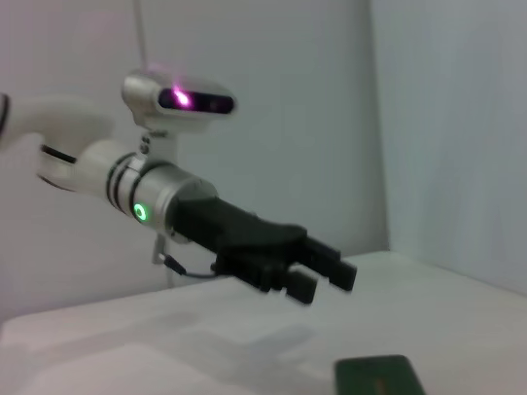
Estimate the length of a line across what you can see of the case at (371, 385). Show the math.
Actual size ~ 7.0 cm
Endpoints: (335, 385), (421, 385)
Size in pixels = 421 - 335 = 86 px
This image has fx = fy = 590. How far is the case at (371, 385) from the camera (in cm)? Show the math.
Distance = focal length * actual size / size in pixels = 590 * 7.0 / 86 = 48.0 cm
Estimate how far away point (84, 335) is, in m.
0.67
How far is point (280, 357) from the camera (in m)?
0.59
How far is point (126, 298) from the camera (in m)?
0.80
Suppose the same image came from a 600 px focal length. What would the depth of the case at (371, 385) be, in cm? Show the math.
Distance = focal length * actual size / size in pixels = 600 * 7.0 / 86 = 48.8 cm
